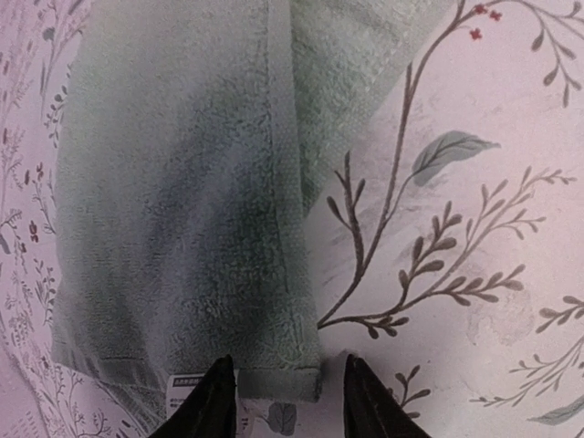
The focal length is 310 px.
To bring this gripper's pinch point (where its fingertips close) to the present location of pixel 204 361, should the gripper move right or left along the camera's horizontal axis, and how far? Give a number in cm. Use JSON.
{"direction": "left", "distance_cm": 3.2}

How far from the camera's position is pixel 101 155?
4.80 inches

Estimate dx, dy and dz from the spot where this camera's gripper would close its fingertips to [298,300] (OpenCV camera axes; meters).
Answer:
(0.003, -0.024, 0.003)

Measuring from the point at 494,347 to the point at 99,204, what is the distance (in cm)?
16.3

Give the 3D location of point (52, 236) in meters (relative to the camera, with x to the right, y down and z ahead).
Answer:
(-0.149, 0.014, 0.156)

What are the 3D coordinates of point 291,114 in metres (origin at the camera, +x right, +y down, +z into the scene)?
(0.001, -0.030, 0.091)

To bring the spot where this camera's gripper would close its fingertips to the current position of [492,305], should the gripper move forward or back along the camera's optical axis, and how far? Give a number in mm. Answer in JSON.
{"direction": "back", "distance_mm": 17}

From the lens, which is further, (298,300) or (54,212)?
(54,212)

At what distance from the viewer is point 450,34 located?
73 mm

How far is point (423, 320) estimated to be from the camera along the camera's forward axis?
8.4cm

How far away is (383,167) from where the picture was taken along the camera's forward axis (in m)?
0.085

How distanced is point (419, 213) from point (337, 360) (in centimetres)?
5.5

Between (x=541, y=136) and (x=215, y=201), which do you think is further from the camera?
(x=215, y=201)

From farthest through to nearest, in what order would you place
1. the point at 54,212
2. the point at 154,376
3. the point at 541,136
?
the point at 54,212
the point at 154,376
the point at 541,136

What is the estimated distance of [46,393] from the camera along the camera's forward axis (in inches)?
8.41

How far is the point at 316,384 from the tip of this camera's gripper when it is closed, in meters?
0.013

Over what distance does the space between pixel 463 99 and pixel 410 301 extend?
0.061 meters

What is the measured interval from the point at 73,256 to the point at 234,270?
95 mm

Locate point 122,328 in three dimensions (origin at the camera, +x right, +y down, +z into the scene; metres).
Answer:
(-0.075, 0.052, 0.120)

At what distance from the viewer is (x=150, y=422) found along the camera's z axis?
5.61 inches

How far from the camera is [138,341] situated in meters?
0.118

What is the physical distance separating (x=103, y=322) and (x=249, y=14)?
144 mm

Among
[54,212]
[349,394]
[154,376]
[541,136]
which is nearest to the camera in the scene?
[541,136]

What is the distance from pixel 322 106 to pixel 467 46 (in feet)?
0.159

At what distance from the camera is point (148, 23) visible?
10.9 centimetres

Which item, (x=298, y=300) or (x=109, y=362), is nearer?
(x=298, y=300)

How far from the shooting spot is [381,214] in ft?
0.284
